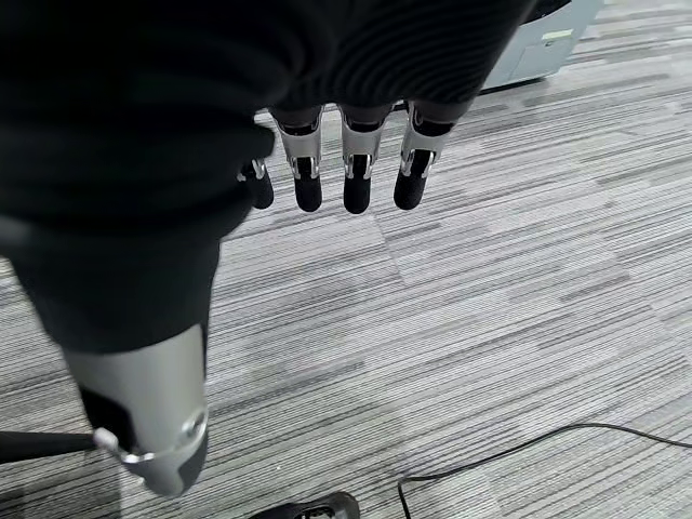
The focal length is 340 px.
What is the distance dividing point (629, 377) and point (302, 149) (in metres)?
0.751

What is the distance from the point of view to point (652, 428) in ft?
1.864

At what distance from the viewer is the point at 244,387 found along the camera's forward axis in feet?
1.884

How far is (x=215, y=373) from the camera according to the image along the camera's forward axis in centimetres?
58.3

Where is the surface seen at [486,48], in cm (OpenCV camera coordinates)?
(3.4, -4.9, 7.3)

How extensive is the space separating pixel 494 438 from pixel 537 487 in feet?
0.286

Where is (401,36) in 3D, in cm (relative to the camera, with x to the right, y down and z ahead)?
(1.5, -4.8, 6.8)

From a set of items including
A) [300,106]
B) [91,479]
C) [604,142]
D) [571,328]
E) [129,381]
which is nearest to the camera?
[129,381]

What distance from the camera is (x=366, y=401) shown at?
0.571 meters

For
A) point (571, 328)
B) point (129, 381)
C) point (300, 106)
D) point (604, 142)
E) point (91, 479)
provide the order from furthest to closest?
point (604, 142), point (571, 328), point (91, 479), point (300, 106), point (129, 381)

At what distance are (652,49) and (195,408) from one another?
61.76 inches

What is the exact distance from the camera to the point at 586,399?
0.586 metres

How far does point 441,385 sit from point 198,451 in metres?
0.572

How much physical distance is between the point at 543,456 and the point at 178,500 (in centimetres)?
56.8

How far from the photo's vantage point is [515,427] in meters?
0.562

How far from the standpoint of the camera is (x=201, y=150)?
0.051 meters

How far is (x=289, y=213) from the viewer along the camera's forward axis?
2.381 ft

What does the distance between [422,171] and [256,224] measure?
58.8 cm

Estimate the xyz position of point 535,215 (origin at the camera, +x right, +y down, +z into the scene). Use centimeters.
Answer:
(45.6, -13.3, 75.2)

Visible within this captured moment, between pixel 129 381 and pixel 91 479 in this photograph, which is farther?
pixel 91 479

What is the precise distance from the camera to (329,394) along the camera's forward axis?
57.5cm

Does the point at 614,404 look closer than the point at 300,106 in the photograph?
No

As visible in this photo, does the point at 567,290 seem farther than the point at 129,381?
Yes
